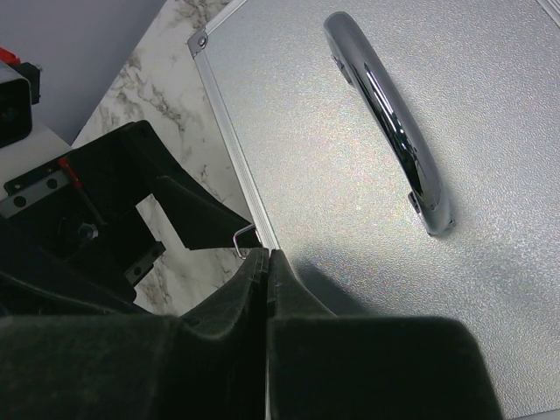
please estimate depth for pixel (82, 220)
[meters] 0.220
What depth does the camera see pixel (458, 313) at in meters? 0.127
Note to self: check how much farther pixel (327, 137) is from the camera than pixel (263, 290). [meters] 0.069
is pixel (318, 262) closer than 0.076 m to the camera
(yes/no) No.
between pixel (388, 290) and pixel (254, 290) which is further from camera pixel (388, 290)
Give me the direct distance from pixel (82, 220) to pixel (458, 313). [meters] 0.219
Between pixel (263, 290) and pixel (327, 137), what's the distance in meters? 0.094
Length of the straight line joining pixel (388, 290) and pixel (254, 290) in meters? 0.070
